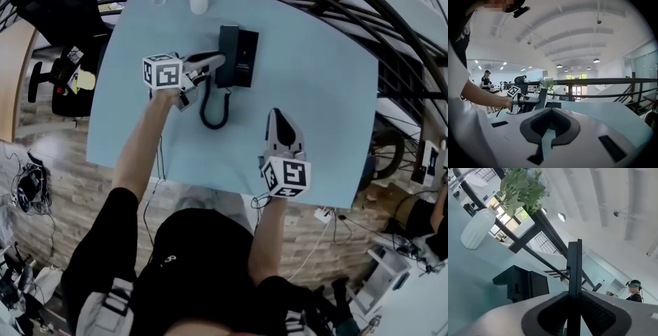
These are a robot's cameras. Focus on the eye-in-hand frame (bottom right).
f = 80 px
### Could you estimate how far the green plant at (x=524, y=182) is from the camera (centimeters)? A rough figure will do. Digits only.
19

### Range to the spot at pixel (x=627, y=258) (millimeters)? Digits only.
2410

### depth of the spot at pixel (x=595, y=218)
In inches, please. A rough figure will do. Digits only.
152

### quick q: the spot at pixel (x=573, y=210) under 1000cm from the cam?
yes

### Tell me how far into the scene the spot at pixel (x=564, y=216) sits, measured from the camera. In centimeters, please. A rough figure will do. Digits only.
411

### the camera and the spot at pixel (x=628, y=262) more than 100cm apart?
yes

